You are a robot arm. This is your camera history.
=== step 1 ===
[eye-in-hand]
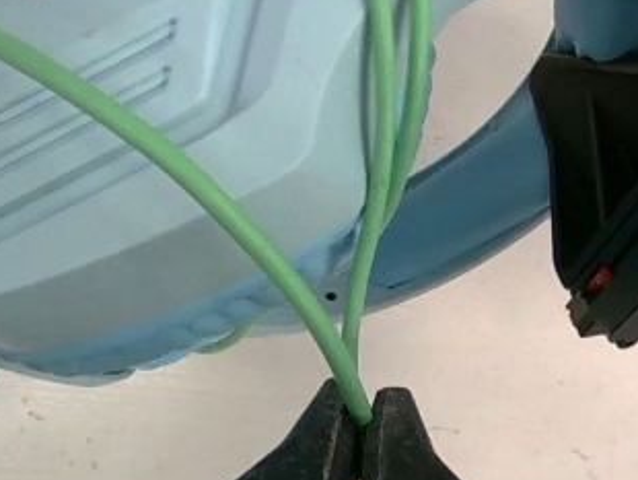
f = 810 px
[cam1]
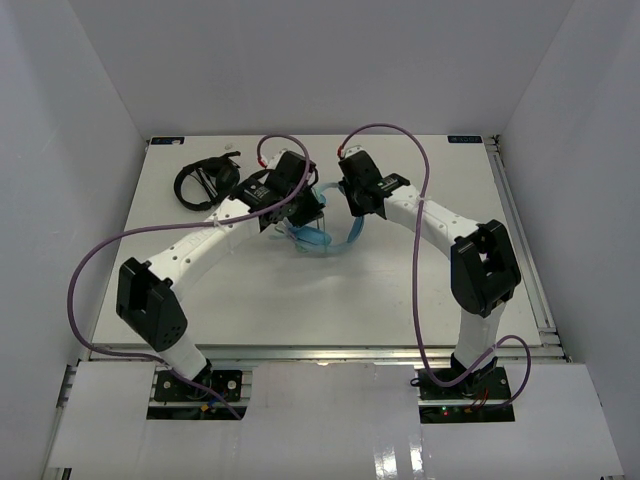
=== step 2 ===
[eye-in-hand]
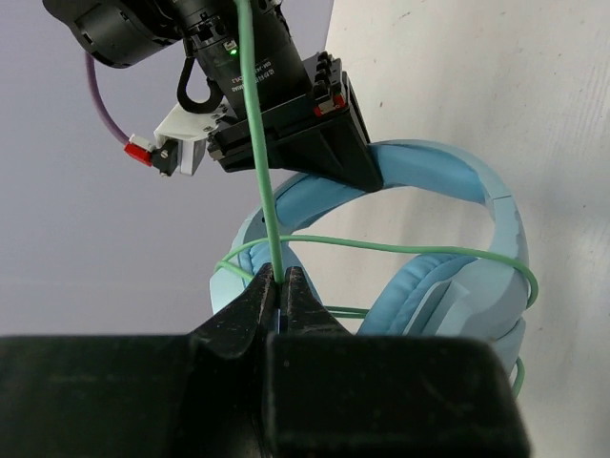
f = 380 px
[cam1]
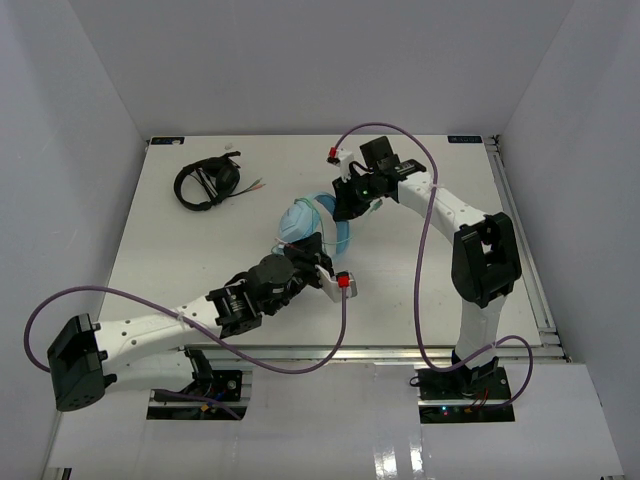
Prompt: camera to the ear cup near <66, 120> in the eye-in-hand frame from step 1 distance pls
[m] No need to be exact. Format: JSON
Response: {"value_m": 0.13}

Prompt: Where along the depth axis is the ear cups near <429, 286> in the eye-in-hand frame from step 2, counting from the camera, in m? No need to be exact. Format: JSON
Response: {"value_m": 0.17}

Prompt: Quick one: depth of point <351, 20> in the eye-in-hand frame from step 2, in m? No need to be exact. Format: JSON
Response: {"value_m": 0.60}

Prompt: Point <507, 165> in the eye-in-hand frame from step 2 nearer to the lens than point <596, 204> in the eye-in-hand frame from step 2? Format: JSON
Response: {"value": false}

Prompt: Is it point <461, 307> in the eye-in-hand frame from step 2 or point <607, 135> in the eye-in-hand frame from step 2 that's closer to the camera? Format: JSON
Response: {"value": "point <461, 307> in the eye-in-hand frame from step 2"}

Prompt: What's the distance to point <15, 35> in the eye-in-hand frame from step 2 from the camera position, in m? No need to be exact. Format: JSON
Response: {"value_m": 0.51}

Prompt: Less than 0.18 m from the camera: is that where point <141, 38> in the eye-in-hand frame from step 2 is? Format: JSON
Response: {"value": false}

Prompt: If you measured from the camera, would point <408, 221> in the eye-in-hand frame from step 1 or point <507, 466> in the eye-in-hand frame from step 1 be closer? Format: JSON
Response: {"value": "point <408, 221> in the eye-in-hand frame from step 1"}

